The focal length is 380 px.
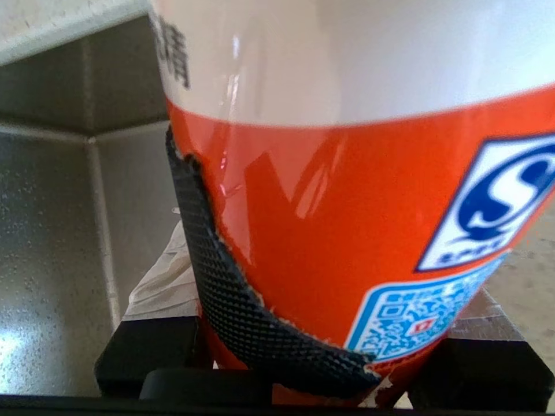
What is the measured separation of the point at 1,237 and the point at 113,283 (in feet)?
0.509

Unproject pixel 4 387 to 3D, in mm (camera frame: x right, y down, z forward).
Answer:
(-293, 193, 388)

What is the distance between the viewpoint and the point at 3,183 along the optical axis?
401 mm

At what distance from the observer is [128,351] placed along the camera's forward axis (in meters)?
0.079

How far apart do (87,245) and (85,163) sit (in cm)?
11.1

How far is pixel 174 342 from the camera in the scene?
8.0cm

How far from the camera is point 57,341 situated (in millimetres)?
445

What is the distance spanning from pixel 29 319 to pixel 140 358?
0.436m

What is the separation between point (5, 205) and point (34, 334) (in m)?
0.151

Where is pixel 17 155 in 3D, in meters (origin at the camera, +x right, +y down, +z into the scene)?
(-0.297, -0.060, 0.417)

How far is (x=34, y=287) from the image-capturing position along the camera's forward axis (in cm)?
42.6

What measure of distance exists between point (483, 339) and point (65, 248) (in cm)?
49.4

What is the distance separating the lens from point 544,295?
14.4cm

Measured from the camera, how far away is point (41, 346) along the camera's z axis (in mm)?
426

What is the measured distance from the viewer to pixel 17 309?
1.332 feet

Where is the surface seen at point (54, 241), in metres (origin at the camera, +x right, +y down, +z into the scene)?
(-0.275, 0.041, 0.451)

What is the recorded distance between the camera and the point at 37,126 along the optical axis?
0.430 meters

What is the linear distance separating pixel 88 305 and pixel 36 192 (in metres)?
0.161
